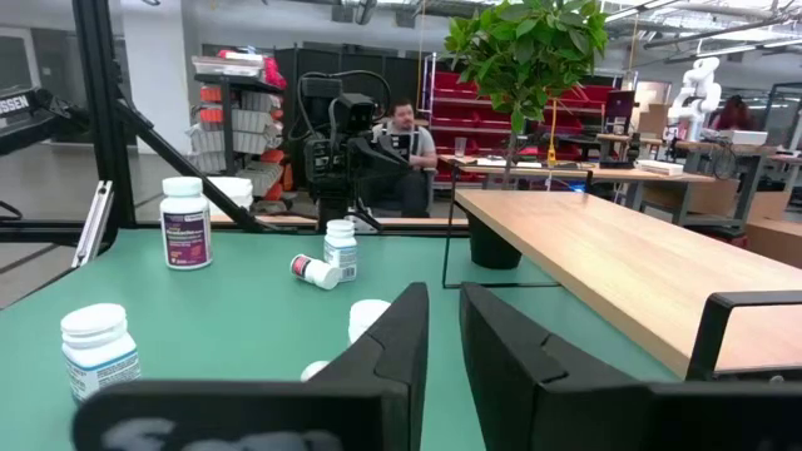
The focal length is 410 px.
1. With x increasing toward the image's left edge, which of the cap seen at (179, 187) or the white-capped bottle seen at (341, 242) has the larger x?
the cap
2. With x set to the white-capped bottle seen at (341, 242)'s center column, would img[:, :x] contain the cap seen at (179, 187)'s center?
yes
